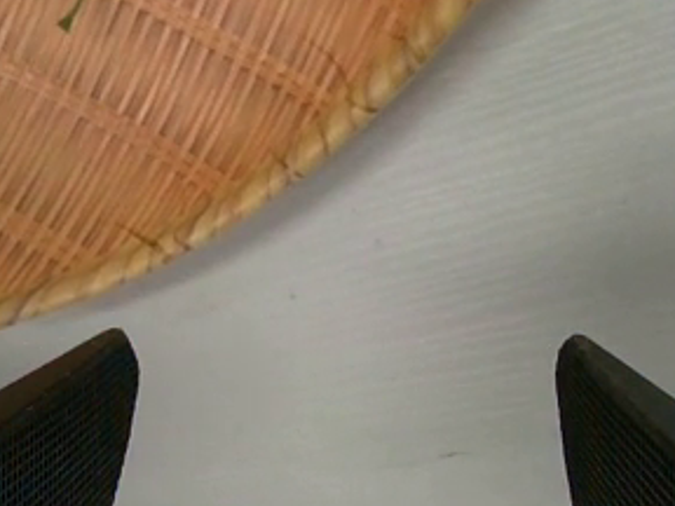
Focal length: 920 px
The depth at the point at (338,167) is 29.5 cm.
From where the picture was taken, the point at (322,263) is about 30.9 cm away.
The depth at the point at (33,483) is 10.8 cm.
Between the point at (235,413) and the point at (322,263), the distance is 7.1 cm.
Comparing the point at (591,120) with the point at (235,413), the nearer to the camera is the point at (591,120).
The image puts the point at (666,158) at a depth of 26.5 cm.
The depth at the point at (29,94) is 29.9 cm.
Between the point at (29,94) and the point at (591,120), the distance is 17.7 cm.
